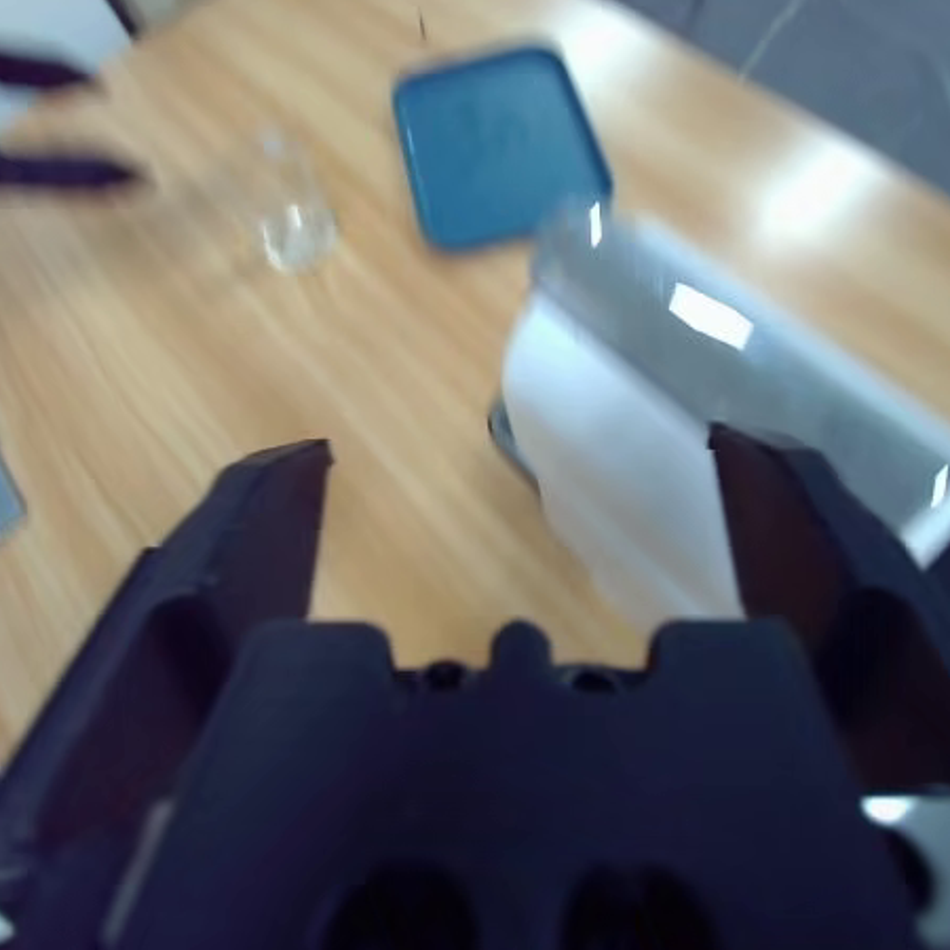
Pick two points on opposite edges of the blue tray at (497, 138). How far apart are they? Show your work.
Real span ≈ 16.8 cm
Edges: (408, 168), (589, 125)
Span in pixels = √((589 − 408)² + (168 − 125)²) = 186 px
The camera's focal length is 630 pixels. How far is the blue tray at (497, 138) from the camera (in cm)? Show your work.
Distance = focal length × real span / span in pixels = 630 × 16.8 / 186 = 56.9 cm
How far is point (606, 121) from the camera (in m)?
0.569
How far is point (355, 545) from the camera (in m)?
0.440
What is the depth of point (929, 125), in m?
1.488
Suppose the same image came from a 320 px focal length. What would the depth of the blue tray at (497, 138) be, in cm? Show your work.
Distance = focal length × real span / span in pixels = 320 × 16.8 / 186 = 28.9 cm
